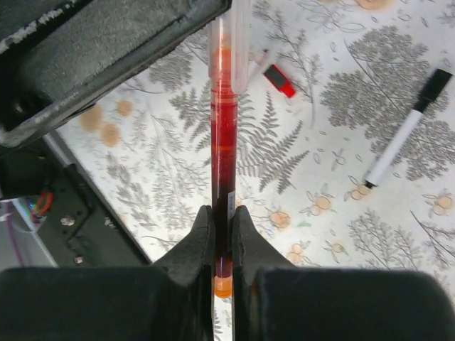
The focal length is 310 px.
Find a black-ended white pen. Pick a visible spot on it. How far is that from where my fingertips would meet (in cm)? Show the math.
Where the fingertips would meet: pixel (224, 211), depth ≈ 14.9 cm
Black-ended white pen: pixel (437, 81), depth ≈ 23.0 cm
Ahead = object depth - fingertip depth = 23.0 - 14.9 = 8.1 cm
Right of the fingertips ≈ 16.1 cm
Down from the fingertips ≈ -8.9 cm
Straight-line distance = sqrt(ahead^2 + right^2 + down^2) = sqrt(8.1^2 + 16.1^2 + (-8.9)^2) = 20.1 cm
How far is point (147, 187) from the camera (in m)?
0.357
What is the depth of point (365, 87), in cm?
26.0
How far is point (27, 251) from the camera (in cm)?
44.8
